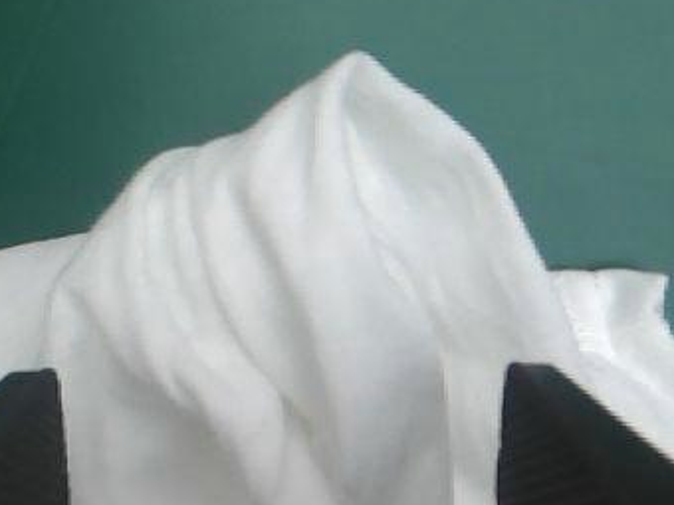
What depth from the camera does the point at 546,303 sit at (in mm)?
177

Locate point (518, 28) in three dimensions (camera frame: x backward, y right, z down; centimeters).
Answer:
(-18.5, 3.4, -4.2)

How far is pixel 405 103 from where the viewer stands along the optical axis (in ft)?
0.583

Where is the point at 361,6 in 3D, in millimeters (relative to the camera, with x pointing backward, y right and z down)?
(-185, 5, -47)

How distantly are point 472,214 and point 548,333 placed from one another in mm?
24

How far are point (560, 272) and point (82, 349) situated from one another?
8.8 centimetres

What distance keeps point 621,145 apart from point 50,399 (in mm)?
119

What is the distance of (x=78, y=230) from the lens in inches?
7.57

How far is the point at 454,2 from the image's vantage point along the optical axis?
0.606 ft

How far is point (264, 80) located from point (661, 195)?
7.7 centimetres

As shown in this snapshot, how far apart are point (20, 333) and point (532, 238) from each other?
9.9cm

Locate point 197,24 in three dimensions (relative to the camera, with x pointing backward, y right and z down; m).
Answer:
(-0.187, -0.027, -0.044)

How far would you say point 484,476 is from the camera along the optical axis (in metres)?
0.183

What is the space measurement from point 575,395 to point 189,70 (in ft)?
0.353

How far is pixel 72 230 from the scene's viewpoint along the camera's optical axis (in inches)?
7.58

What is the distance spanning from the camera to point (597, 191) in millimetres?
188

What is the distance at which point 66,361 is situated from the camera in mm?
167

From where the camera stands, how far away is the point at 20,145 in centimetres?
19.1
